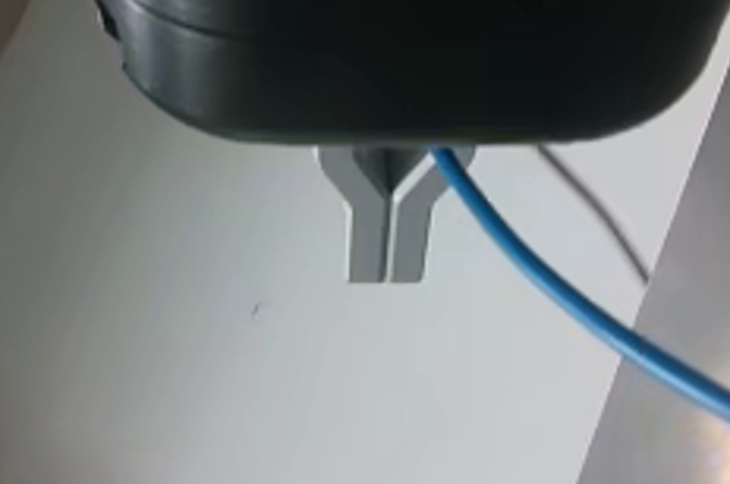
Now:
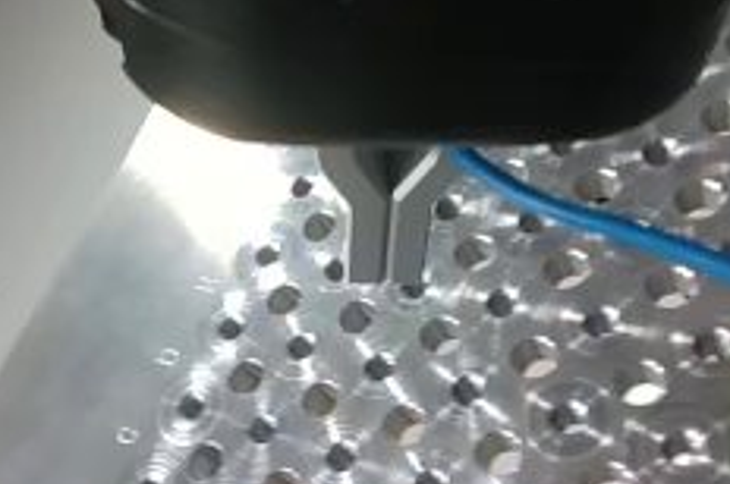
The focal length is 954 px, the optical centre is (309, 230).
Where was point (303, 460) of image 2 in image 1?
out of view
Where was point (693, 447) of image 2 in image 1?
out of view
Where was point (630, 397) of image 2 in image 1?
out of view
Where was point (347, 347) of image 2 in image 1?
out of view
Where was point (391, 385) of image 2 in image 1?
out of view
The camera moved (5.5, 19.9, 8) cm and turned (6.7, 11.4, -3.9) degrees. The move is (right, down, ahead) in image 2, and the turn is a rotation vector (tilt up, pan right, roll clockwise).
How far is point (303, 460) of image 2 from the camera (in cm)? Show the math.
In image 1: out of view, so can't triangulate
Estimated depth ≈ 19.5 cm
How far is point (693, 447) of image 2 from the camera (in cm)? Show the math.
In image 1: out of view, so can't triangulate
Estimated depth ≈ 16.4 cm
